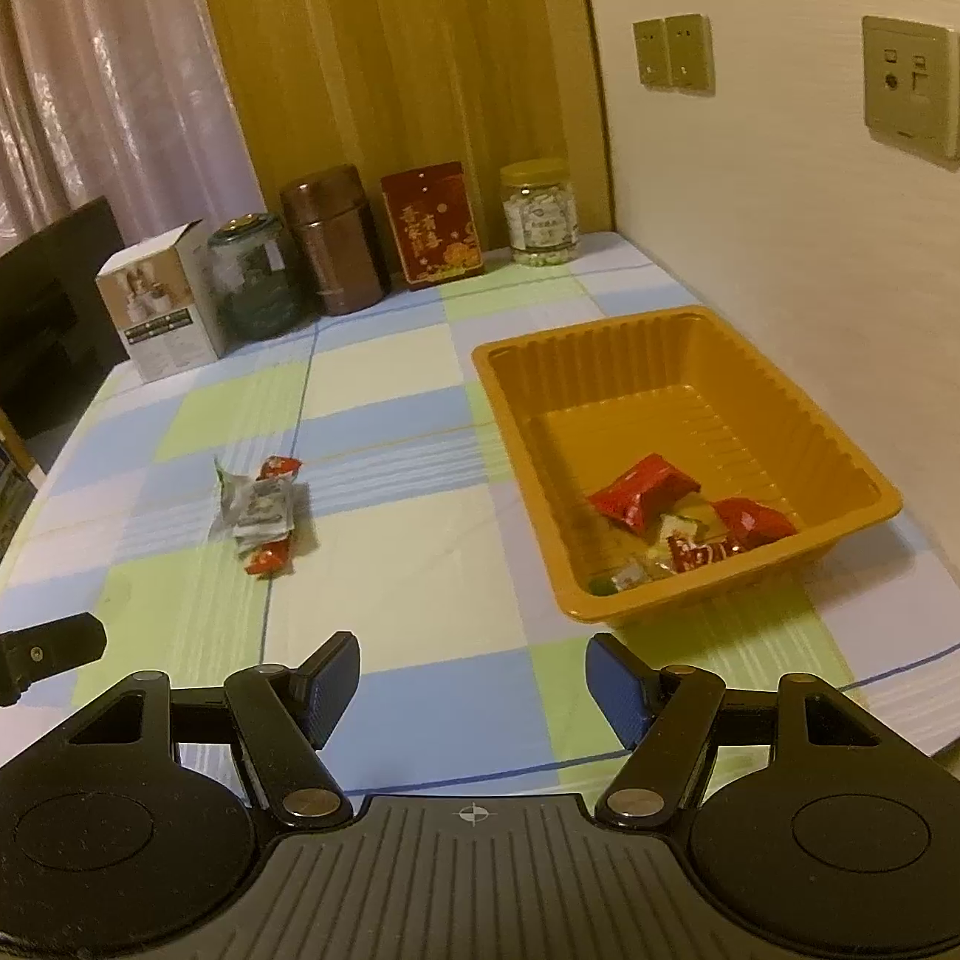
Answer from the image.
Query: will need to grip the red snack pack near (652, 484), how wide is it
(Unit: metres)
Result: About 0.03 metres
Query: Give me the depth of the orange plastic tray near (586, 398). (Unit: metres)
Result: About 0.46 metres
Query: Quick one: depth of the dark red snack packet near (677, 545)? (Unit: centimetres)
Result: About 31 centimetres
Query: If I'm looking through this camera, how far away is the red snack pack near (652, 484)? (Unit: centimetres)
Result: About 34 centimetres
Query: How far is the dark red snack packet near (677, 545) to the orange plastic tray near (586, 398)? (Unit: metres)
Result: About 0.19 metres
